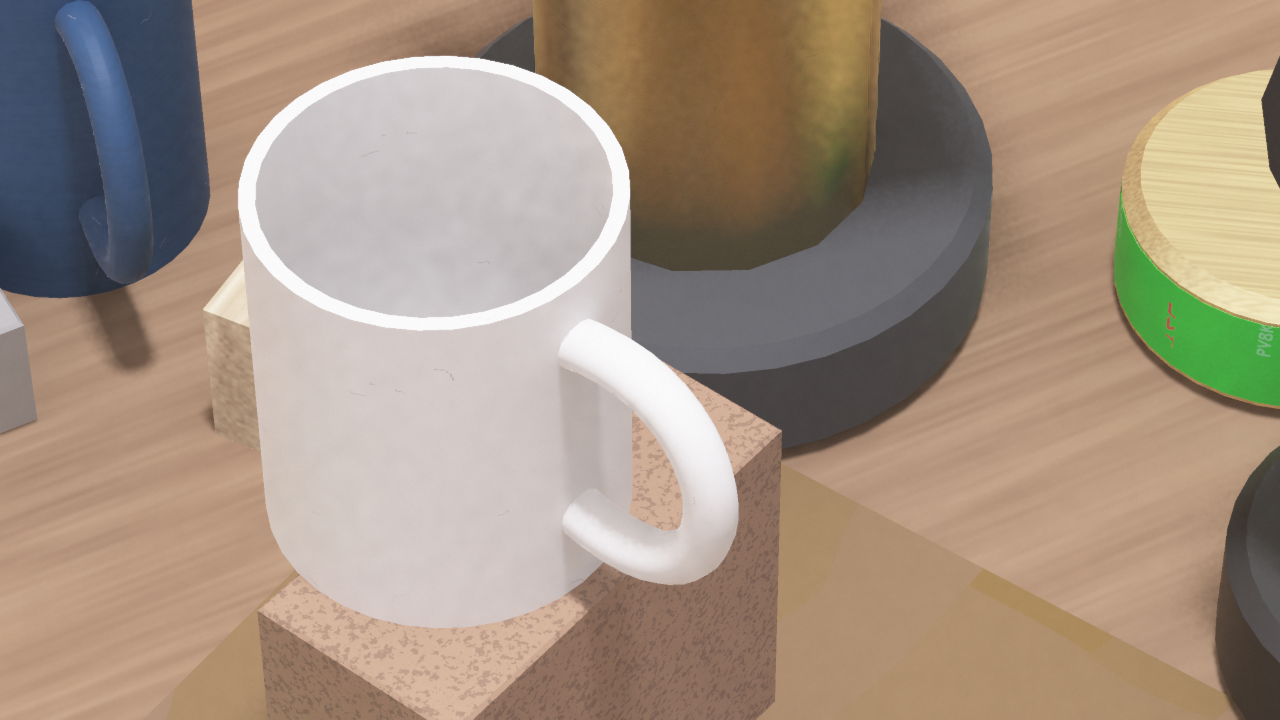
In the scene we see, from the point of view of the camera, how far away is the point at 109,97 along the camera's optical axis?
3.367 feet

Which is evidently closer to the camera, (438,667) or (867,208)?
(438,667)

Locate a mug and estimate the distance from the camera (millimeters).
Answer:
[470,408], 835 millimeters

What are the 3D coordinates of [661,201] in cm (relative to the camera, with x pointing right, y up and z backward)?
(0.5, 3.5, -104.5)

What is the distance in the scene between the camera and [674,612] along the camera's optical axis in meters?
0.912

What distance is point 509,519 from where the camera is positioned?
33.83 inches

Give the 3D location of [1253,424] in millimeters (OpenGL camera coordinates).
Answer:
(140, -15, -1075)

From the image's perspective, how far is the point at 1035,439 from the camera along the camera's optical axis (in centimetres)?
107.2

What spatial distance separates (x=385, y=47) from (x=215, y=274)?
87 millimetres

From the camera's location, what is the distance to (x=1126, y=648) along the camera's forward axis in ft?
3.374

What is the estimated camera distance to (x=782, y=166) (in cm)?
104.1

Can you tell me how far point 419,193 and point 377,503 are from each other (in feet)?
0.219

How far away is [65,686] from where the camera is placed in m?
1.023

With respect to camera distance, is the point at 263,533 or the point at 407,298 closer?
the point at 407,298

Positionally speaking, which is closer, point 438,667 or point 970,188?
point 438,667

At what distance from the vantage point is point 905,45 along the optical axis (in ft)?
3.643

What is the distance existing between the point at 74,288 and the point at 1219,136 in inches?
10.56

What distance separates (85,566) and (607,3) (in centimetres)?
17.2
